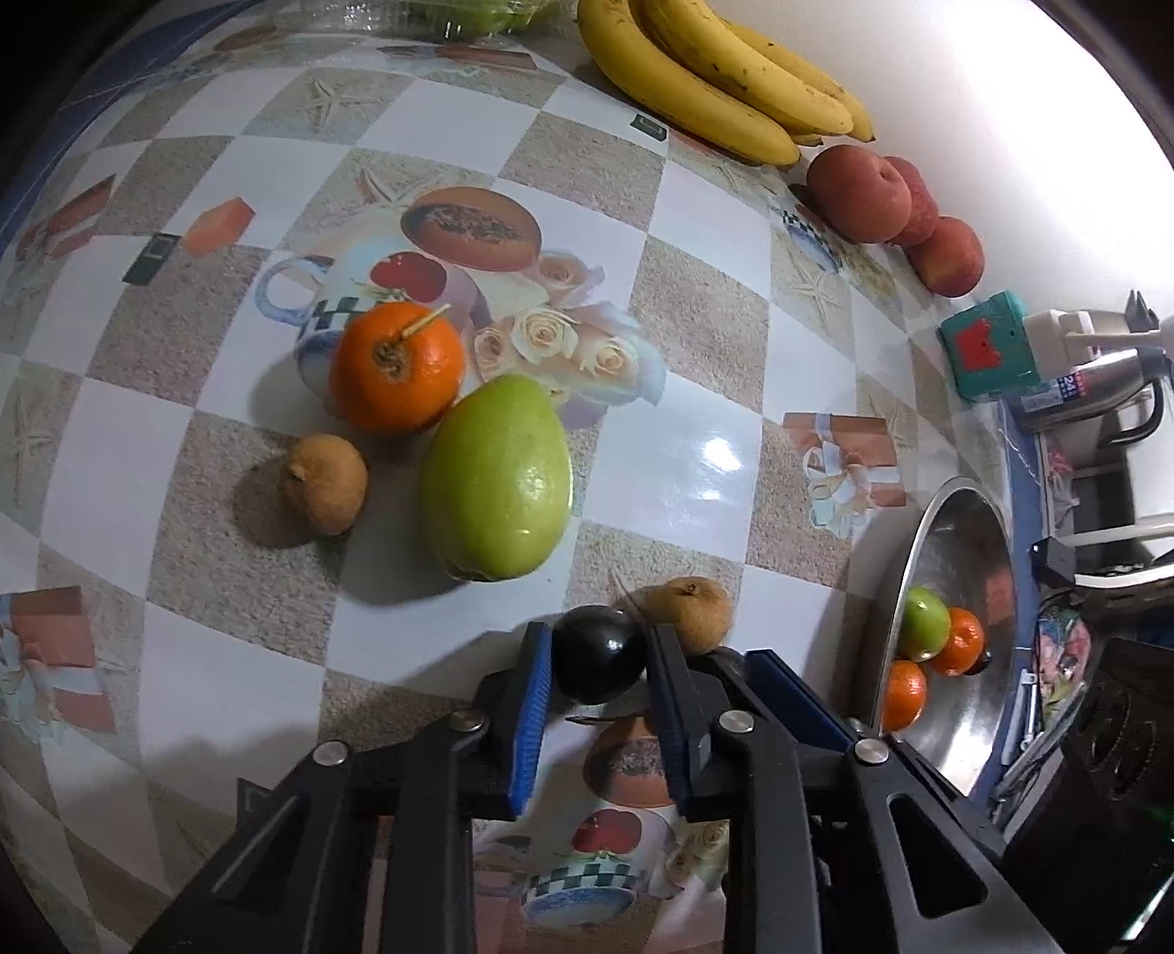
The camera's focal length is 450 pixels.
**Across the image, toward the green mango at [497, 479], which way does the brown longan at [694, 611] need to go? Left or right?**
left

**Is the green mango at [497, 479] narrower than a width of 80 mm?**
yes

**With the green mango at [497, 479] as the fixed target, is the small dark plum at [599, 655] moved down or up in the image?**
up

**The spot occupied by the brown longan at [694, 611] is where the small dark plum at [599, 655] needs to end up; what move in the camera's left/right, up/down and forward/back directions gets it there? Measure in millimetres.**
right 28 mm / up 9 mm / forward 13 mm

